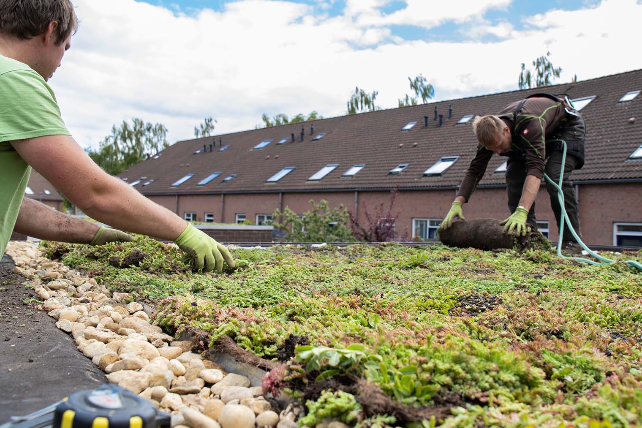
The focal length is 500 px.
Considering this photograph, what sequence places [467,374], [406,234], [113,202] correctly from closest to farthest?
[467,374] < [113,202] < [406,234]

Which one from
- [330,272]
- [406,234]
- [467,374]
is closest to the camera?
[467,374]

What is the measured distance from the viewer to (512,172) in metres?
5.75

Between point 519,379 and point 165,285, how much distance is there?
1.98 m

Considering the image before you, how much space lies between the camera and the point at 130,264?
3394 mm

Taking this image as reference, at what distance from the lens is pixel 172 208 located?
2436 centimetres

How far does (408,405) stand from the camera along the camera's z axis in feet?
4.08

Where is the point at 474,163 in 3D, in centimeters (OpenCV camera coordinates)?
(176, -57, 571)

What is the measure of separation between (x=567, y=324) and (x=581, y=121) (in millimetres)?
4178

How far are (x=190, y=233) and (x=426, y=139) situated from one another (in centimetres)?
1555

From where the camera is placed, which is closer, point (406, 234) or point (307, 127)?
point (406, 234)

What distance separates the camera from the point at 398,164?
677 inches

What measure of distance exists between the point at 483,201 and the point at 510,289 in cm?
1177

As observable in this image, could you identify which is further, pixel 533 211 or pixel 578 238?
pixel 533 211

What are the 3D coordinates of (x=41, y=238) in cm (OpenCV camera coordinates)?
(-183, 16, 335)

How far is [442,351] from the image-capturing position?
1.47m

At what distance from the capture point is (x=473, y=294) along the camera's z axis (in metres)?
2.66

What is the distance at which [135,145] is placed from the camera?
121 feet

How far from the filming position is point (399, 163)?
17.2 meters

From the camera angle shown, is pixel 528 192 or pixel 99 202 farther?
pixel 528 192

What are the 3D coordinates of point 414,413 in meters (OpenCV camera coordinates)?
(0.22, 0.48, 1.20)

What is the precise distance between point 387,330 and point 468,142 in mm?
15021

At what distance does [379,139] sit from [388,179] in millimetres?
3225
